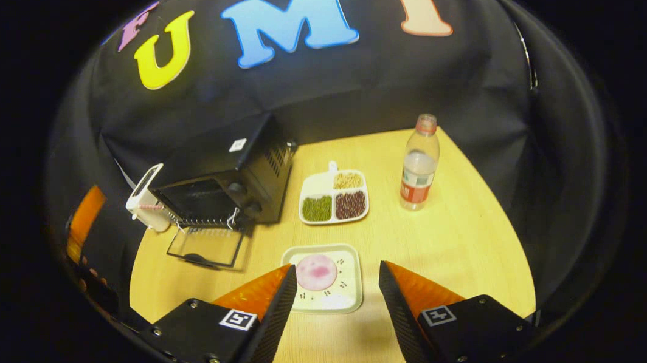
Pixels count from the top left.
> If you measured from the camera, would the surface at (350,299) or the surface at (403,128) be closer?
surface at (350,299)
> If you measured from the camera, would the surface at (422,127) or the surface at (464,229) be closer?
surface at (422,127)
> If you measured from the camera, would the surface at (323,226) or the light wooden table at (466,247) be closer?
light wooden table at (466,247)
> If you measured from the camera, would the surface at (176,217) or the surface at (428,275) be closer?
surface at (428,275)
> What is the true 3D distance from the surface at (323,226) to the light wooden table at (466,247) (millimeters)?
294
